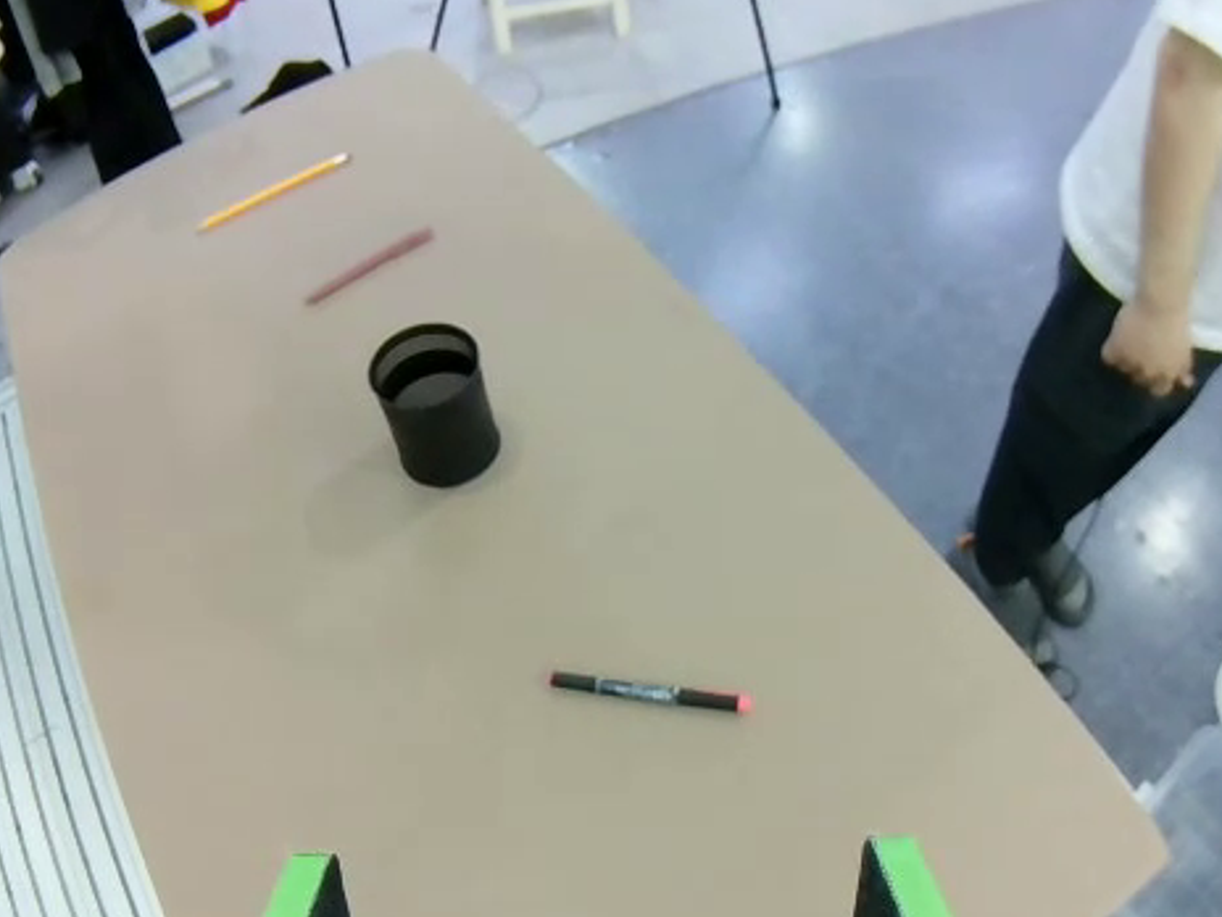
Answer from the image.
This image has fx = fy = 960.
[request] Looking at the pen holder, how wide is it?
[reply] Probably around 7.4 centimetres.
[request] Along its longest axis, how long is the pen holder?
[reply] It measures roughly 12.2 centimetres.
